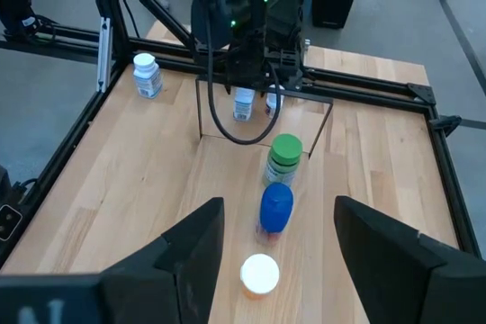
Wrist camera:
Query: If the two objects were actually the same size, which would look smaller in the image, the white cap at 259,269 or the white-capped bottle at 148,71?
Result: the white-capped bottle
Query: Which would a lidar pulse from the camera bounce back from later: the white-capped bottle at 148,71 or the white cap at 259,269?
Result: the white-capped bottle
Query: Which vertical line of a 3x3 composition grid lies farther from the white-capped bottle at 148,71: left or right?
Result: right
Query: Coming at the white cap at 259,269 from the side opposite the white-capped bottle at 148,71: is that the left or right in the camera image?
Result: right
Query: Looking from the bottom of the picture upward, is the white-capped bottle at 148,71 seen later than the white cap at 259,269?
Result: yes
